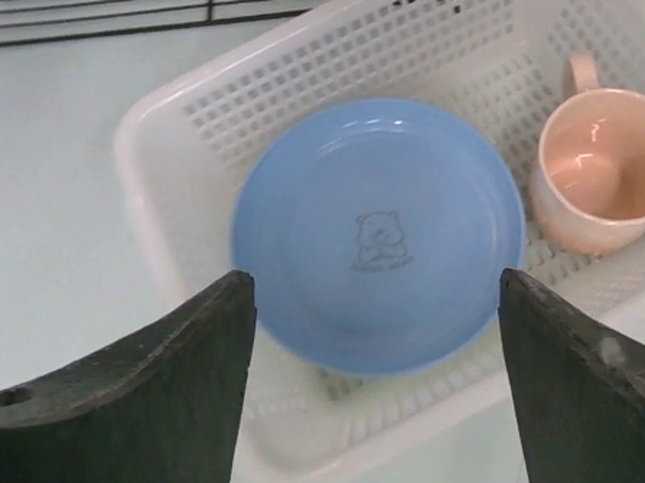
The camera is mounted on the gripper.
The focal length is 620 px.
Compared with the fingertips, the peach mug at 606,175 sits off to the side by 6.4 inches to the right.
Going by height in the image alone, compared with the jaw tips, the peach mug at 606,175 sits higher.
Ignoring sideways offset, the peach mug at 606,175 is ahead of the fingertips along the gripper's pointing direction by 8.7 inches.
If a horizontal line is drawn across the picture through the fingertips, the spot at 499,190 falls above it.
